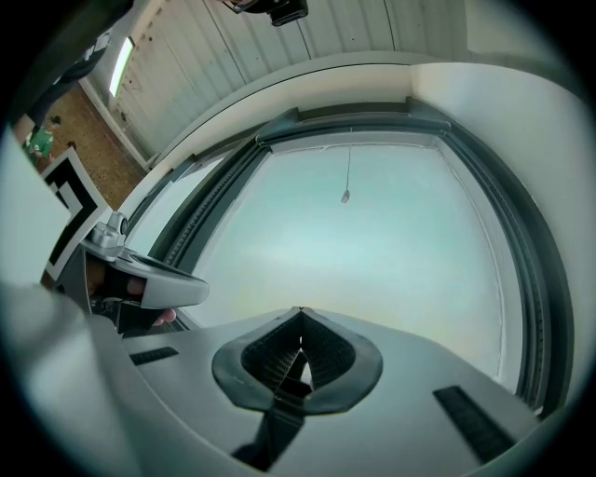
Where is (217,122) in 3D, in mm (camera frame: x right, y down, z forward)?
(-933, -1310, 1173)

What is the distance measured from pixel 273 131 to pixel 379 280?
72.3cm

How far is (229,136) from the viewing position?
51.65 inches

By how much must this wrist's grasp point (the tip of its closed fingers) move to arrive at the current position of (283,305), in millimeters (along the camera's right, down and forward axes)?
(-24, 69, 137)

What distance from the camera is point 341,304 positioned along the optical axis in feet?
0.715

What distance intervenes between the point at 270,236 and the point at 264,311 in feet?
0.583

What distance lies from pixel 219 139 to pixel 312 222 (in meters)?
1.867

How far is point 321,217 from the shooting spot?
33.5 centimetres

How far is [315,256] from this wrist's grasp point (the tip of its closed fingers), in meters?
0.181

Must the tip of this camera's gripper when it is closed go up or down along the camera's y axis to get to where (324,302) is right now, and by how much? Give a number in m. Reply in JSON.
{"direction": "down", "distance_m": 0.056}

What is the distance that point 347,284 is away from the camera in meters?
0.233

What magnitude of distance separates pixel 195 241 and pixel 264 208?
23.9 centimetres

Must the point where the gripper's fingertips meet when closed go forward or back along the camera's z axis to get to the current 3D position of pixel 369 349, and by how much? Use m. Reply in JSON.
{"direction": "back", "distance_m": 0.053}

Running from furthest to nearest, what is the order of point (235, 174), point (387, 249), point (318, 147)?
point (318, 147), point (235, 174), point (387, 249)

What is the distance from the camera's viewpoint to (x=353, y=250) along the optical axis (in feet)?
0.873

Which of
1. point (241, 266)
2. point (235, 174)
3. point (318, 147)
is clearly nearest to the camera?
point (241, 266)

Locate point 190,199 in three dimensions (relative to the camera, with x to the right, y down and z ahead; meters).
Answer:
(-0.361, -0.129, 0.384)

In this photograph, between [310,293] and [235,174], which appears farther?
[235,174]

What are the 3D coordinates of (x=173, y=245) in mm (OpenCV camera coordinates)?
(-367, 19, 326)

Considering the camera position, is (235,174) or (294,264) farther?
(235,174)

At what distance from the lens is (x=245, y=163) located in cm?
52.2

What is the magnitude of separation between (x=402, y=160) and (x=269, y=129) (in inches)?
27.68

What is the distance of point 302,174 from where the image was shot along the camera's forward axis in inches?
18.52

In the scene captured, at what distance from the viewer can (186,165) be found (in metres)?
1.553

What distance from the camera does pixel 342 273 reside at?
0.812 feet

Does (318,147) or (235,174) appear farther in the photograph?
(318,147)

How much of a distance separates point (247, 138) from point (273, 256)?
0.688 m
